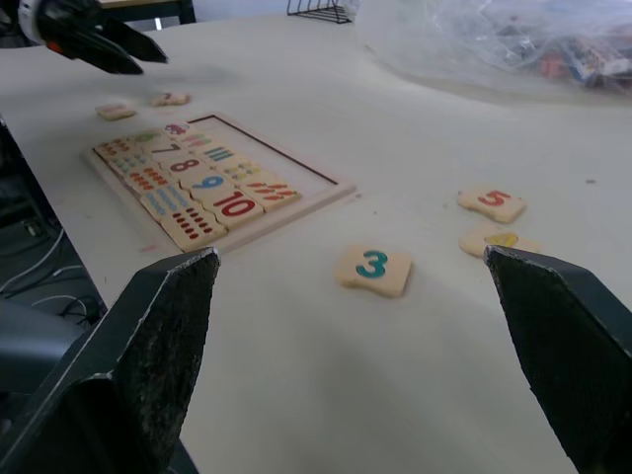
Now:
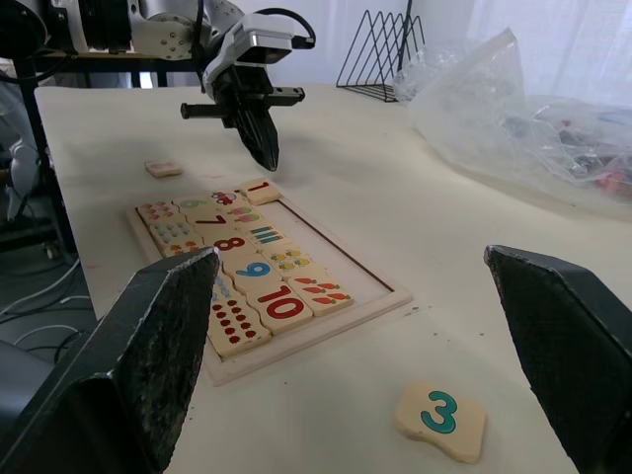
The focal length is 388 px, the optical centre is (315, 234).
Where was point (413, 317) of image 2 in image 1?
[355, 202]
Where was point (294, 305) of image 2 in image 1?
[246, 205]
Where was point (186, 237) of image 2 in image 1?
[143, 165]
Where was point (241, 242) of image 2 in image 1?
[196, 162]
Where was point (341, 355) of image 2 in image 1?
[289, 238]
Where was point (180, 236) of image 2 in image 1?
[137, 165]
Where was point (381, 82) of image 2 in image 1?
[333, 5]
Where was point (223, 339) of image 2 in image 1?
[184, 237]
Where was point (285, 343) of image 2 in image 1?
[240, 234]
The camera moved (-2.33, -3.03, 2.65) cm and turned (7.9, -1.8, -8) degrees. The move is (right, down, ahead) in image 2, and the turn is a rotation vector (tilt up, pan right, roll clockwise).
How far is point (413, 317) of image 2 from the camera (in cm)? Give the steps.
Same point in image 1: (355, 202)
Lens distortion: small
With the camera's turn undone = (355, 202) rotated by (-7.9, 1.8, 8) degrees = (368, 262)
Parallax in y = 262 - 317 = -55 px
Pixels from centre = 262 - 234 = 28 px
Depth = (focal length × move down - pixels from centre × move ahead) / parallax = (388 × (-3.03) - 28 × 2.65) / (-55) = (-1175.64 - 74.2) / (-55) = -1249.84 / (-55) = 22.7 cm
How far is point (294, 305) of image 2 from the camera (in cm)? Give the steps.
Same point in image 1: (246, 205)
Lens distortion: small
With the camera's turn undone = (246, 205) rotated by (-7.9, 1.8, 8) degrees = (260, 250)
Parallax in y = 250 - 305 = -55 px
Pixels from centre = 250 - 234 = 16 px
Depth = (focal length × move down - pixels from centre × move ahead) / parallax = (388 × (-3.03) - 16 × 2.65) / (-55) = (-1175.64 - 42.4) / (-55) = -1218.04 / (-55) = 22.1 cm
